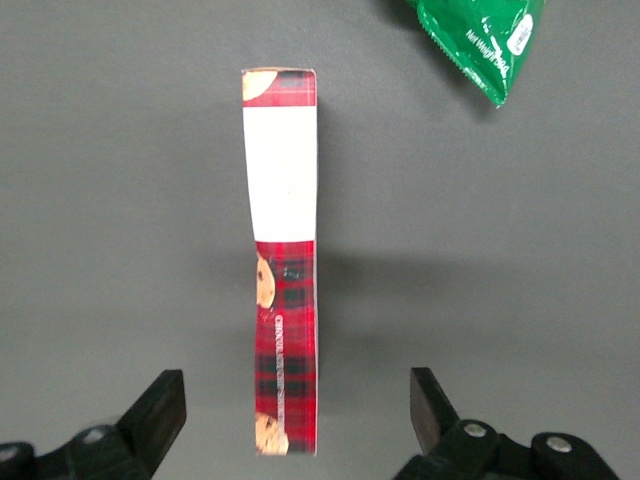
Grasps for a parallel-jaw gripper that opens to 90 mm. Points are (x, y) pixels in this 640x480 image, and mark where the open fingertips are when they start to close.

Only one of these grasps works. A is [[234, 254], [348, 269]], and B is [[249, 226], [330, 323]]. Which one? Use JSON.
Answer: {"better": "A", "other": "slips"}

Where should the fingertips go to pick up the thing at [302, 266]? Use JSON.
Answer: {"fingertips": [[248, 268], [334, 269]]}

